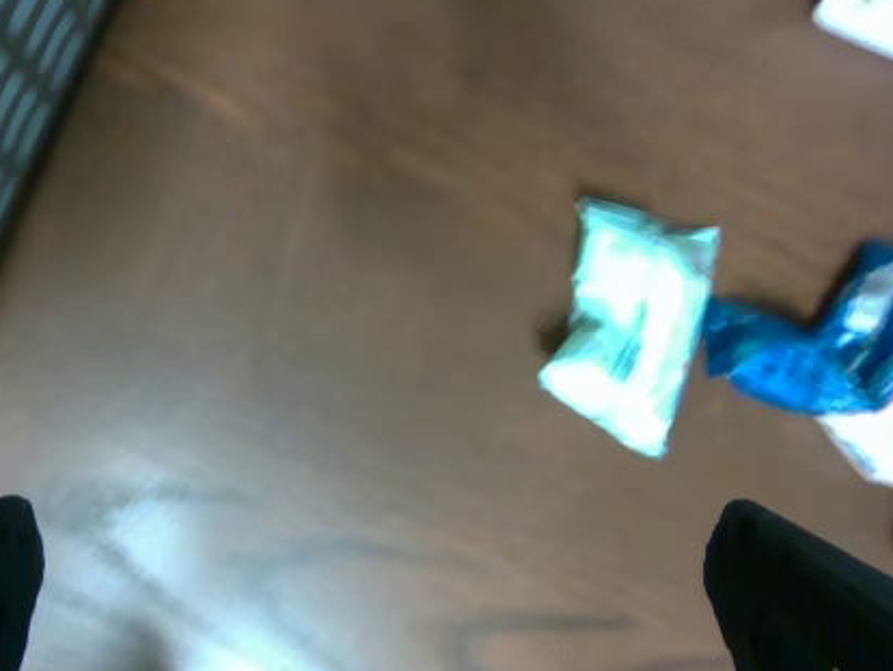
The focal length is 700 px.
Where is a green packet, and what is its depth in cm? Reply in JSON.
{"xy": [615, 367], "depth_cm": 35.1}
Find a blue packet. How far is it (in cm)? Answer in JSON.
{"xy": [831, 367], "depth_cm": 35.6}
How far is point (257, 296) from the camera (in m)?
0.368
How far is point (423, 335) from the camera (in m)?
0.377
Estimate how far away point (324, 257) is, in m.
0.373
